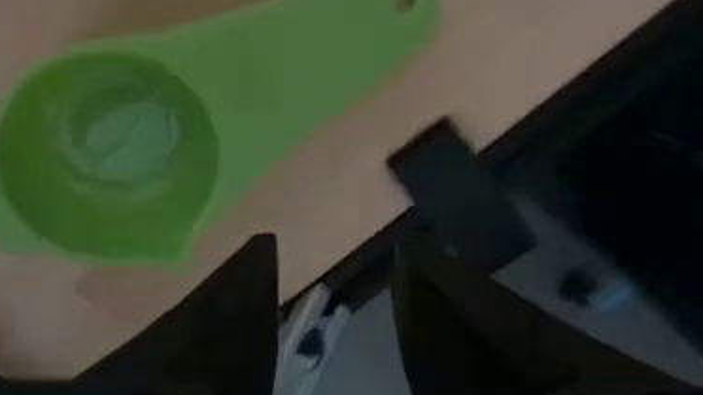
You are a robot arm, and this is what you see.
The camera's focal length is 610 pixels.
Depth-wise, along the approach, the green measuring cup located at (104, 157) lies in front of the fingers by 0.083m.
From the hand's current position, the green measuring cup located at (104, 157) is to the left.
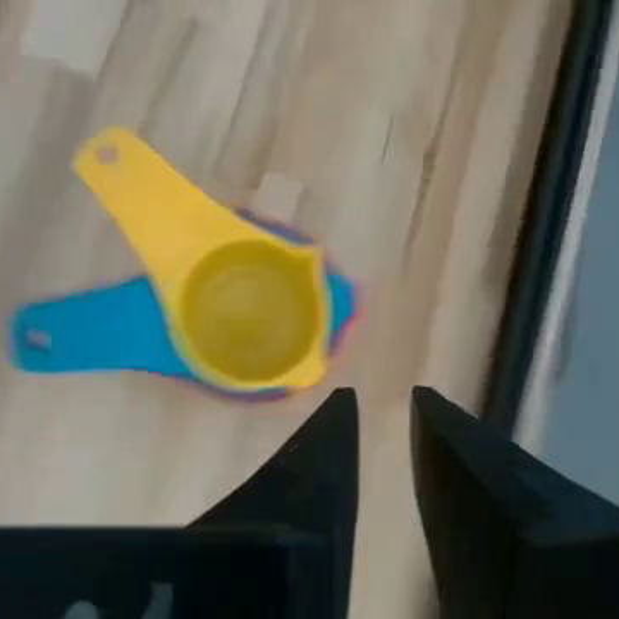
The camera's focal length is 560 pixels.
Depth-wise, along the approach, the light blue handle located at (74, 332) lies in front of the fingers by 0.113m.
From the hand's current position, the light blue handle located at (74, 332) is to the left.
